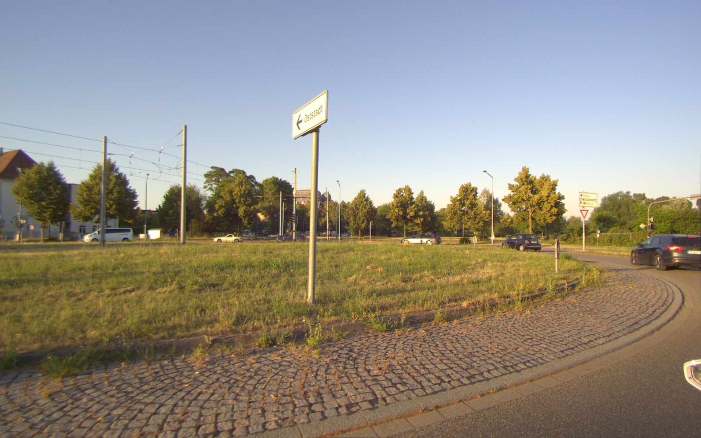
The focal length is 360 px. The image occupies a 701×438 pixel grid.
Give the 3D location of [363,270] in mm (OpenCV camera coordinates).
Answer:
(269, 1186, 9023)

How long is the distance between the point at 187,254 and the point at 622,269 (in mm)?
14848

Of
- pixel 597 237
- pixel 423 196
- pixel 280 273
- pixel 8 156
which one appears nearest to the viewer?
pixel 280 273

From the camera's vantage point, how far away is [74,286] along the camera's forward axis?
6150 millimetres

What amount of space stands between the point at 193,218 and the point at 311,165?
77485 mm

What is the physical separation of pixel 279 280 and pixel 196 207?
72.2 m

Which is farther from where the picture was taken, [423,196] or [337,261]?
[423,196]

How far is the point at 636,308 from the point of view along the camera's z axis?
634cm

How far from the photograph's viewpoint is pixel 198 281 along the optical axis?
7.03 meters

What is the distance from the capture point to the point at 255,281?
737 cm

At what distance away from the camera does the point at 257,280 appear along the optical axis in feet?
24.1

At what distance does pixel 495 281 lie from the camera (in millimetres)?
7822

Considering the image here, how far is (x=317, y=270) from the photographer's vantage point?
924 centimetres

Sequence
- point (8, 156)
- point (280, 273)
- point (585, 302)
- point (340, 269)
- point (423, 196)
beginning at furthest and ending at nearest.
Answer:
point (8, 156), point (423, 196), point (340, 269), point (280, 273), point (585, 302)

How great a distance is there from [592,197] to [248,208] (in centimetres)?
4960

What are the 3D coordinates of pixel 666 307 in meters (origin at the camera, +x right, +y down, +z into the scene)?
(5.79, 1.53, 6.65)

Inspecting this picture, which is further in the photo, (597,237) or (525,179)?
(597,237)

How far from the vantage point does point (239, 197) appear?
2600 inches

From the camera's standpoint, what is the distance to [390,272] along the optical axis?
8510mm

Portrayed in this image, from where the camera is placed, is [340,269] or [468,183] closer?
[340,269]

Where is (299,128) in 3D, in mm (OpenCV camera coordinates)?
(-893, -1485, 5942)

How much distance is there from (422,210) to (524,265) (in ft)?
168

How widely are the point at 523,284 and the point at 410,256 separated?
15.8 ft
